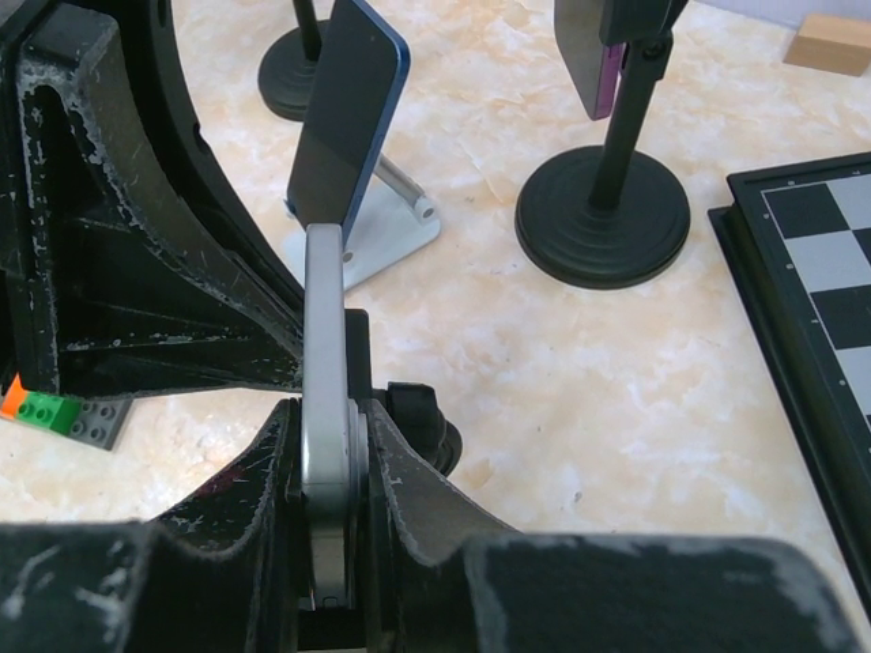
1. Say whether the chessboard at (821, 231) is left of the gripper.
no
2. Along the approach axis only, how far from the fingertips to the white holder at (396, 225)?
roughly 25.8 centimeters
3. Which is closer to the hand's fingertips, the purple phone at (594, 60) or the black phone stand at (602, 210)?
the purple phone
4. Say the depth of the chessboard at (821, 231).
roughly 33.7 centimeters
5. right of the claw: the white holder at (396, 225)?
yes
